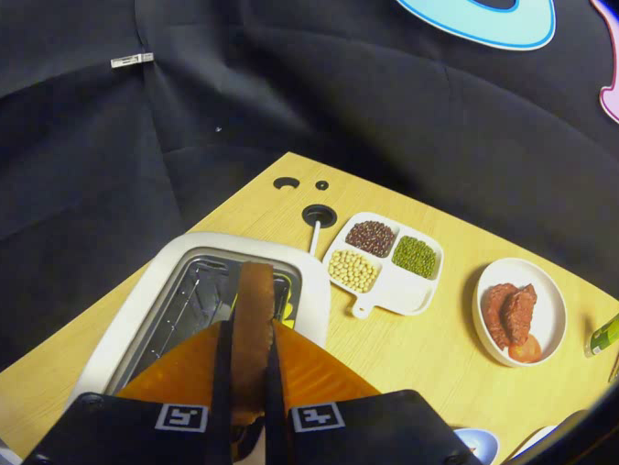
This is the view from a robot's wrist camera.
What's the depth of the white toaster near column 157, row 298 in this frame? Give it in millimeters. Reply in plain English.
Roughly 160 mm from the viewpoint.
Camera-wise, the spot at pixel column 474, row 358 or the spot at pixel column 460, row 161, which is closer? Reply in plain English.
Pretty sure it's the spot at pixel column 474, row 358.
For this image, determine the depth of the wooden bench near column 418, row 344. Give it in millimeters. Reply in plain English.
That's 318 mm.
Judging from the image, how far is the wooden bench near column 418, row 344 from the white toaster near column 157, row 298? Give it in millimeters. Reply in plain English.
Estimated: 293 mm.
